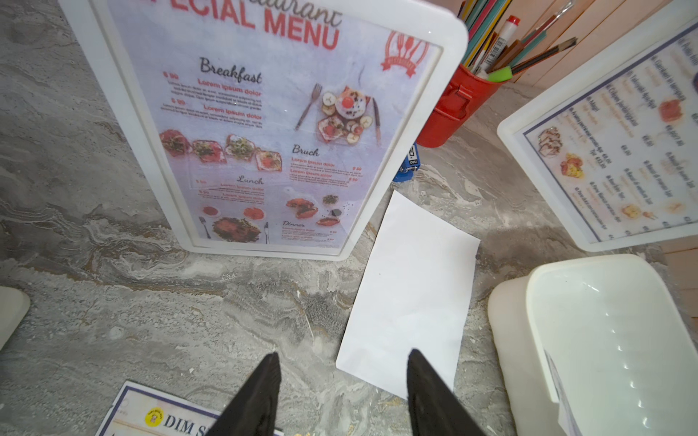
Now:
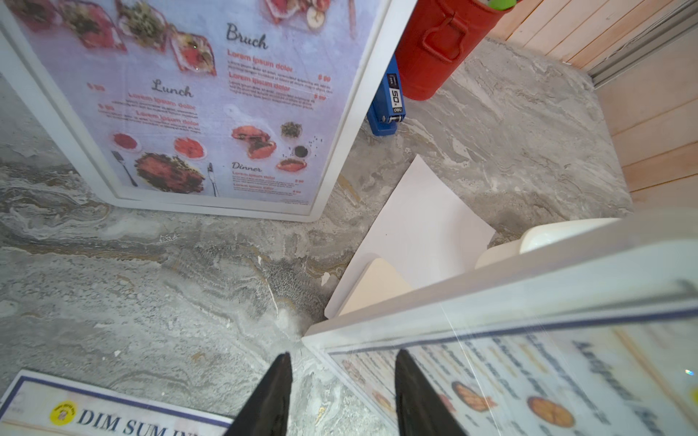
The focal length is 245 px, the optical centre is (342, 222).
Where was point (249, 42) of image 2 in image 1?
[307, 153]
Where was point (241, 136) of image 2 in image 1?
[293, 205]
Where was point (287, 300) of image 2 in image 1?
[321, 329]
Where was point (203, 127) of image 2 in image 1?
[266, 201]
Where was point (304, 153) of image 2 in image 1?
[339, 213]
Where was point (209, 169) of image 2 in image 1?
[266, 226]
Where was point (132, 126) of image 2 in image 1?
[218, 202]
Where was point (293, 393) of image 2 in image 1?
[326, 411]
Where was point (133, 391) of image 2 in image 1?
[203, 402]
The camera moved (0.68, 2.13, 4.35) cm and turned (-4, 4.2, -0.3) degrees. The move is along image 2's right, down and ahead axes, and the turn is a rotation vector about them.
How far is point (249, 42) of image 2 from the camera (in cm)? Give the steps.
In image 1: (307, 153)
Lens distortion: small, but non-square pixels can throw off triangulation
Estimated depth: about 10.6 cm
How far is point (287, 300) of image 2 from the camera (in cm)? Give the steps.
In image 1: (321, 329)
Lens distortion: small, but non-square pixels can throw off triangulation
Estimated depth: about 21.4 cm
